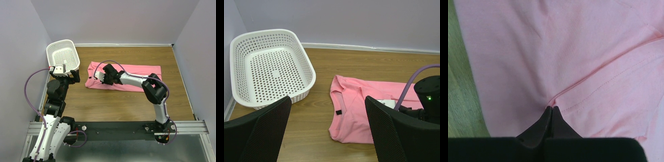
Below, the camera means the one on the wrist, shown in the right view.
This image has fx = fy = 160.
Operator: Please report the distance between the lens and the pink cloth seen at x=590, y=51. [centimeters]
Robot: 15.4 cm
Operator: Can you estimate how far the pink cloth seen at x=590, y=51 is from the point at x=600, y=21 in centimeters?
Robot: 2.8 cm
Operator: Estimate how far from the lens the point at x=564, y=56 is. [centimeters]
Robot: 14.9 cm
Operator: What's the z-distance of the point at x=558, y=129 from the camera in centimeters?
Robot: 9.0 cm
